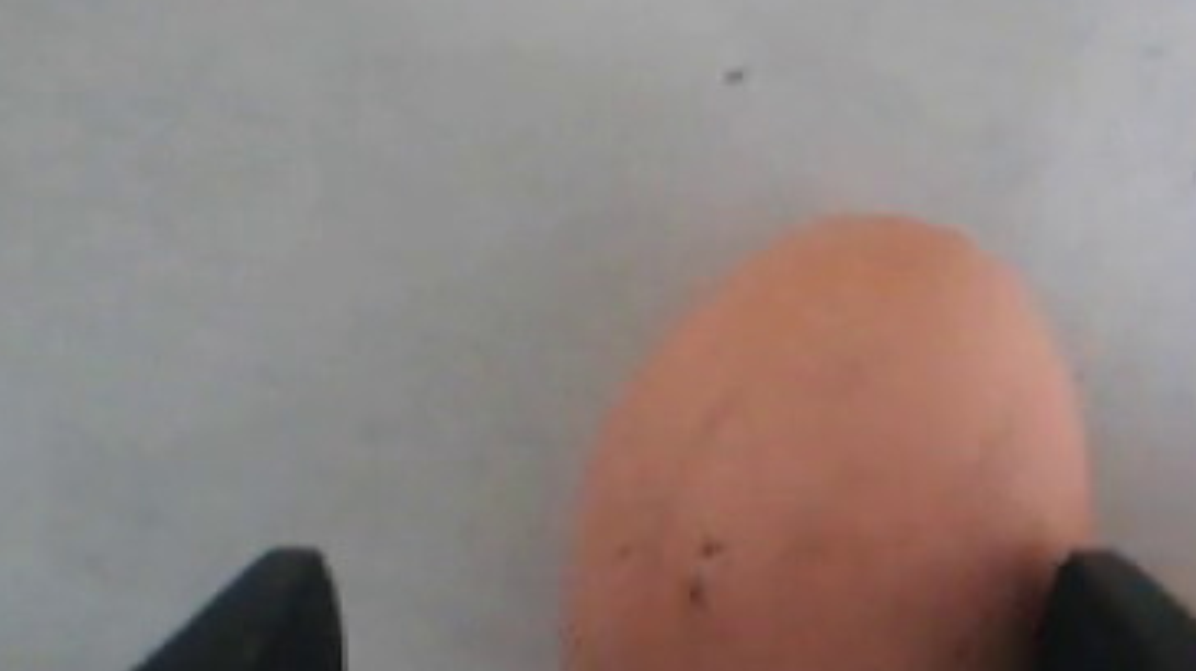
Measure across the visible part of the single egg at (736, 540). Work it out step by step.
Actual size ~ 3.7 cm
Edge pixels: (578, 488), (1030, 638)
Size in the image = sqrt((1030 - 578)**2 + (638 - 488)**2) = 476 px
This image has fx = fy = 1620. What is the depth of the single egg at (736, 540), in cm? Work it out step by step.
Distance from the camera = focal length * actual size / size in the image = 1620 * 3.7 / 476 = 12.6 cm
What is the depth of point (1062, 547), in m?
0.12
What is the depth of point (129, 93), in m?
0.15
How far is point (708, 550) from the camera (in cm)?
11.9
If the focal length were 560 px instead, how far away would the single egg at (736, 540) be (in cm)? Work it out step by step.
Distance from the camera = focal length * actual size / size in the image = 560 * 3.7 / 476 = 4.4 cm
